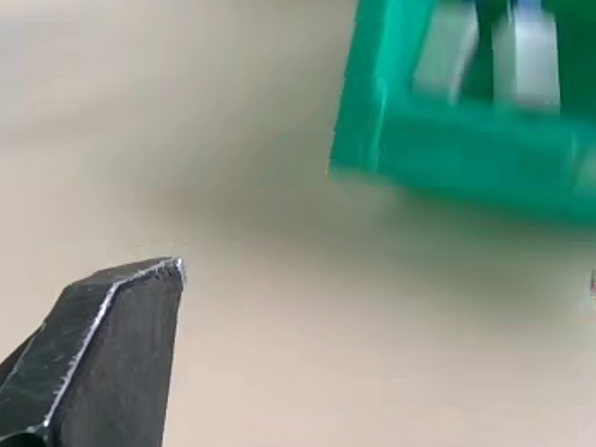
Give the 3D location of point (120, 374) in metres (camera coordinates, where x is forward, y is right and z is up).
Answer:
(0.074, -0.019, -0.016)

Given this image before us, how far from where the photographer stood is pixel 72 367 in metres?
0.07

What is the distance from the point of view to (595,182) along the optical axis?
19.2 cm

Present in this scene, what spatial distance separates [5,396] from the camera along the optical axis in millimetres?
62

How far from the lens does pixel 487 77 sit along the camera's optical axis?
0.28 m

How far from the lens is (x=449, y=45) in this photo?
25.0 centimetres

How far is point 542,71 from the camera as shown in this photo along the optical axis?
0.802 ft

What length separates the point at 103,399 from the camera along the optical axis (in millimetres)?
69

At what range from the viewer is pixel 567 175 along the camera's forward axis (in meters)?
0.19

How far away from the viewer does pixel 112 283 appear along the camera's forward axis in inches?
3.12
